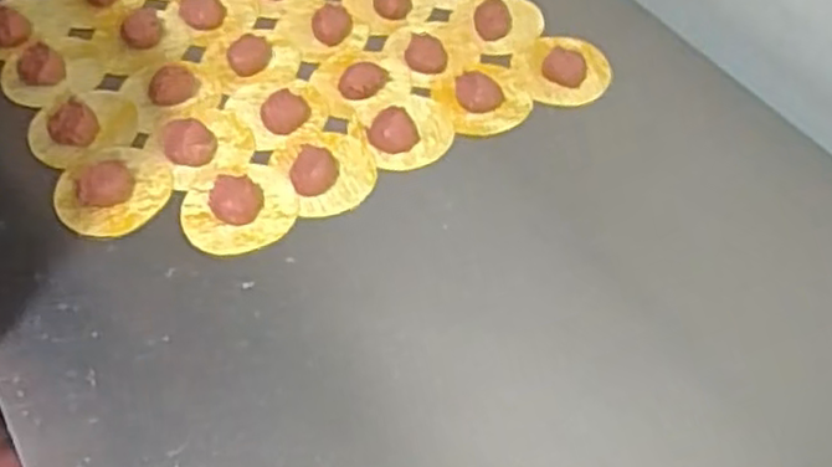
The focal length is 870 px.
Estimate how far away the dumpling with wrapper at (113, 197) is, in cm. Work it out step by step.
Opposite edges: (53, 192), (172, 192)
Physical size: about 8.8 cm
Size in the image = 172 - 53 = 119 px
Distance from the camera = focal length * physical size / size in the image = 870 * 8.8 / 119 = 64.3 cm
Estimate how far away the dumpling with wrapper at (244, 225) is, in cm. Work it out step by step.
Opposite edges: (180, 209), (298, 209)
Physical size: about 8.7 cm
Size in the image = 298 - 180 = 118 px
Distance from the camera = focal length * physical size / size in the image = 870 * 8.7 / 118 = 64.1 cm
